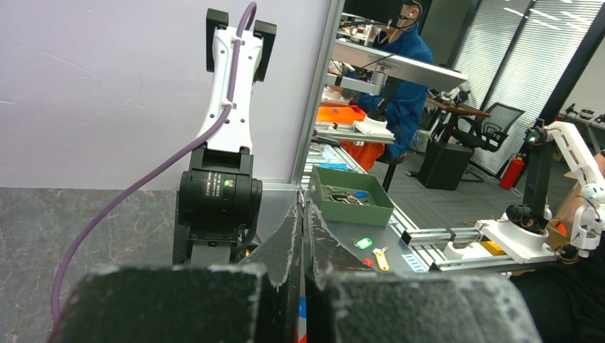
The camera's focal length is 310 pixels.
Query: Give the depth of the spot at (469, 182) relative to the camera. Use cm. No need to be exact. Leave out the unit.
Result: 362
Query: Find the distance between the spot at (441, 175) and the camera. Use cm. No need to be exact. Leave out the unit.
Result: 321
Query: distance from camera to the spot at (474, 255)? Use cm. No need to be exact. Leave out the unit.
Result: 76
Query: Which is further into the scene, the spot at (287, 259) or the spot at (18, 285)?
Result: spot at (18, 285)
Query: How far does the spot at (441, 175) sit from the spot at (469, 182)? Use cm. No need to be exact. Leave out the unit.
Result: 67
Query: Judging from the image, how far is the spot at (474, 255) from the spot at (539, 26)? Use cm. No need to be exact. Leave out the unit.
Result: 420
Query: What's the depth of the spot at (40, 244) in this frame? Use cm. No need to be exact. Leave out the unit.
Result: 53
